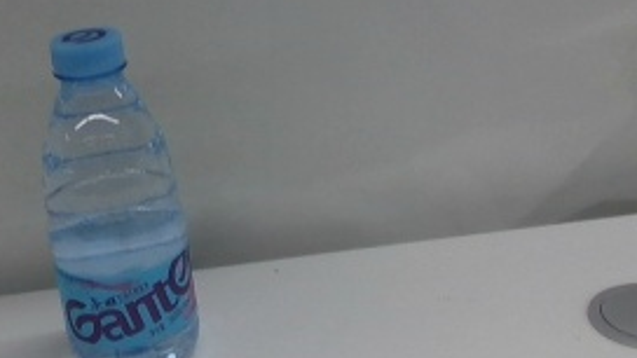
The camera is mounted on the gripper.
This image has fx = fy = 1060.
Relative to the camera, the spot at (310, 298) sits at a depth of 57.1 cm.
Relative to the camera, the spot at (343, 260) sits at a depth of 61.0 cm.
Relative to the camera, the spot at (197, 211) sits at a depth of 62.2 cm.
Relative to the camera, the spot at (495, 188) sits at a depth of 65.6 cm.
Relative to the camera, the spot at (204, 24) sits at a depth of 57.8 cm.
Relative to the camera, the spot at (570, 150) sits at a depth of 65.8 cm.
